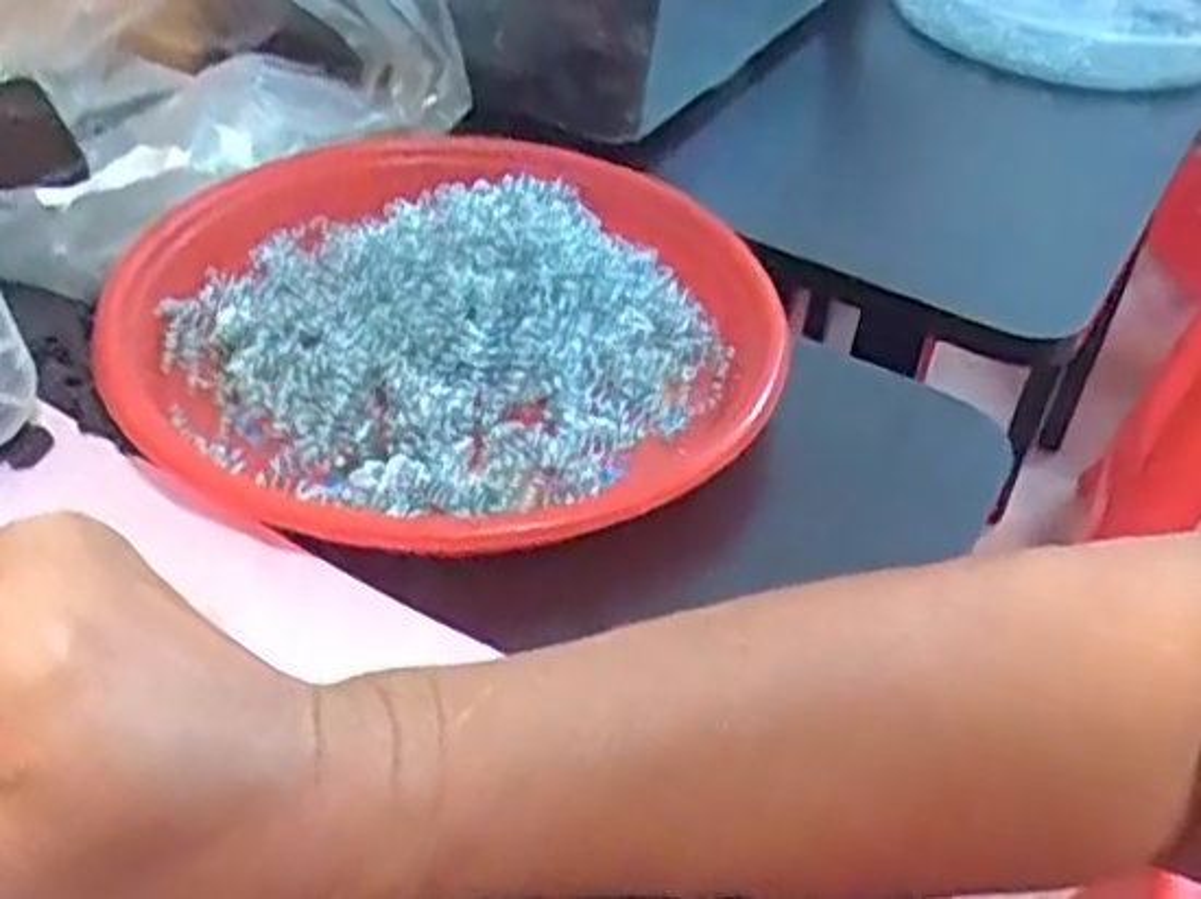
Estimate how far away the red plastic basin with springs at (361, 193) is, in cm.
45.2
